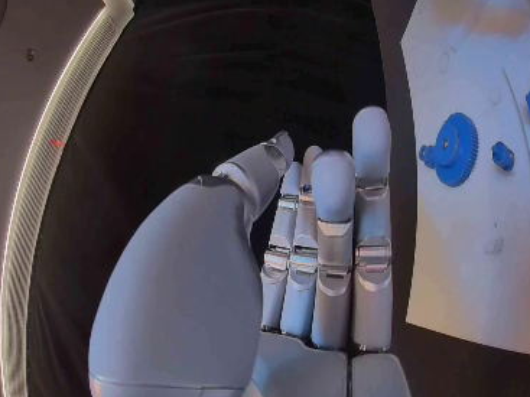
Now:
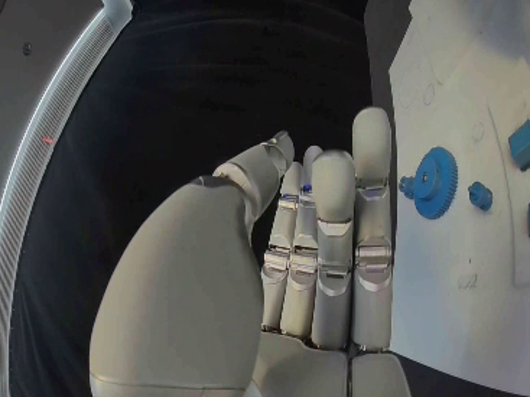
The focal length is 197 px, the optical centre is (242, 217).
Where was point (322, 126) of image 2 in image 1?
[332, 109]
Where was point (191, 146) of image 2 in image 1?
[200, 136]
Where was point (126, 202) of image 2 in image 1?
[137, 197]
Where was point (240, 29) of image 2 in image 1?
[244, 16]
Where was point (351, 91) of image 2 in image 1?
[360, 71]
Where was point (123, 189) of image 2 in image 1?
[134, 184]
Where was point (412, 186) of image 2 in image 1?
[432, 155]
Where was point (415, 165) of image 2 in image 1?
[434, 132]
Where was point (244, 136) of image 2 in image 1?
[254, 122]
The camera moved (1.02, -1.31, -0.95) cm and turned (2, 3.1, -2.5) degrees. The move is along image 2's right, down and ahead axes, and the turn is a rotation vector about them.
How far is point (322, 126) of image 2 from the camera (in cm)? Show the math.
In image 1: (332, 109)
Lens distortion: too large to triangulate
Estimated depth ≈ 68.8 cm
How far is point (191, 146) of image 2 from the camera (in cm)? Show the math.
In image 1: (200, 136)
Lens distortion: too large to triangulate
Estimated depth ≈ 74.2 cm
